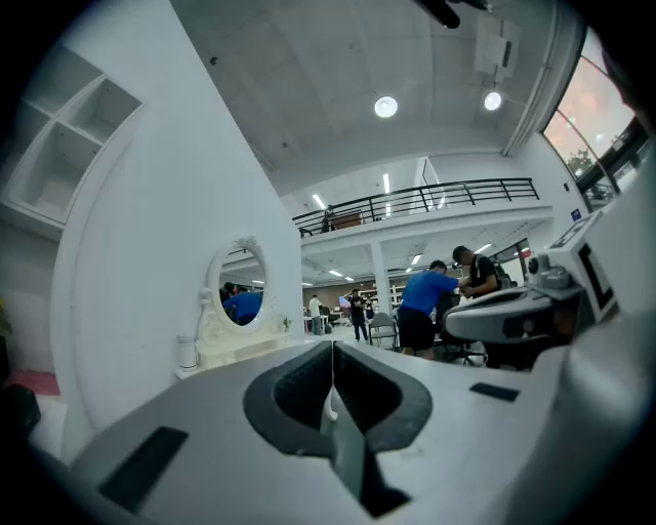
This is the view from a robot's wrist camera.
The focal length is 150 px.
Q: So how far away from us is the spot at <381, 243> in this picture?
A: 366.5 centimeters
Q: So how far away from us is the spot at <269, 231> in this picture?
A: 141.0 centimeters
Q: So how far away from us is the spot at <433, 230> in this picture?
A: 309.5 centimeters
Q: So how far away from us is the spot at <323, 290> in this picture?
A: 682.3 centimeters
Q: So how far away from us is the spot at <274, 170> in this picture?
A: 473.0 centimeters
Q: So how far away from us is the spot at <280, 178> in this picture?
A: 494.4 centimeters
